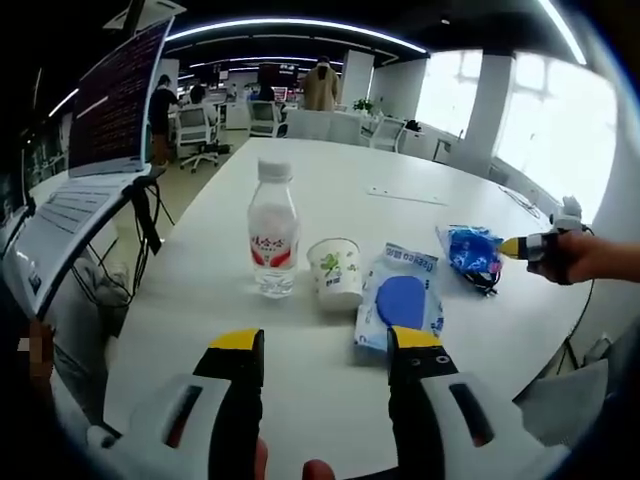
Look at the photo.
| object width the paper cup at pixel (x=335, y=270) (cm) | 6.1 |
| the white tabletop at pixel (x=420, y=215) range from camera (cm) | 51.3 |
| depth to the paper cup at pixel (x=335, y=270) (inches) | 9.6 |
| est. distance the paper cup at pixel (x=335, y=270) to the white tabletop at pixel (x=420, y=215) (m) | 0.372 |
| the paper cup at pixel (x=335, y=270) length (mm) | 92 |
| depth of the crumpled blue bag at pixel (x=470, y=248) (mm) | 298 |
